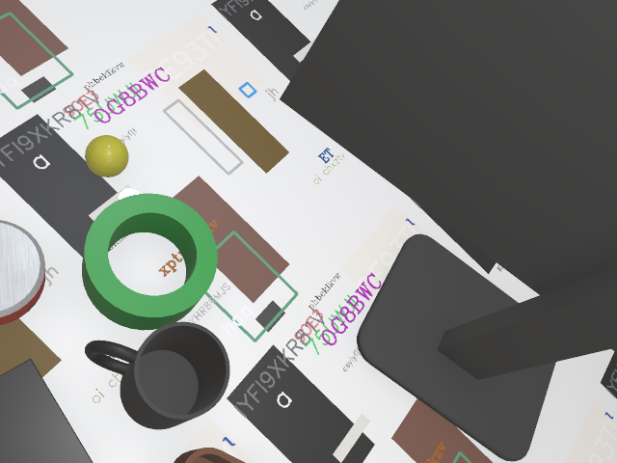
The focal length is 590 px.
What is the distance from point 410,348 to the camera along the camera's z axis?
61.4 centimetres

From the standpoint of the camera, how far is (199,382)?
521 millimetres

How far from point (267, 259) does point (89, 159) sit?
19.7 cm

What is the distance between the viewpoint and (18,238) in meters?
0.480

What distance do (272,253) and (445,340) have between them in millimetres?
203

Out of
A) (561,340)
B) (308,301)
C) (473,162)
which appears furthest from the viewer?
(308,301)

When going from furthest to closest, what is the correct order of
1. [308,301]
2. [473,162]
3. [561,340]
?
[308,301], [561,340], [473,162]

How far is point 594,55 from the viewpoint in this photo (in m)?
0.339

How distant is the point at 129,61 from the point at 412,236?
1.190ft

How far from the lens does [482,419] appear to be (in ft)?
2.021

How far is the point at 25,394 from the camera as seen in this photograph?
0.454m

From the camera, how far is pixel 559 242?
462 millimetres

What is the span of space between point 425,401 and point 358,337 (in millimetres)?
94

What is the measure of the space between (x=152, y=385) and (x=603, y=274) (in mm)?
377

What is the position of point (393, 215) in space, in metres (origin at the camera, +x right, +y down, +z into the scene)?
(0.098, -0.018, 0.682)

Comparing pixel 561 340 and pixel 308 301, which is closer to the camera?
pixel 561 340

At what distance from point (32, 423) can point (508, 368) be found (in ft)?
1.413

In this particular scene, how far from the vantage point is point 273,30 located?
0.716 m

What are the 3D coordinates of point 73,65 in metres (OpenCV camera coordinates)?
(-0.241, -0.170, 0.597)

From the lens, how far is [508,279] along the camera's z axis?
712mm

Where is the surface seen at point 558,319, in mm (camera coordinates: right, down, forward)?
(203, 72, 490)
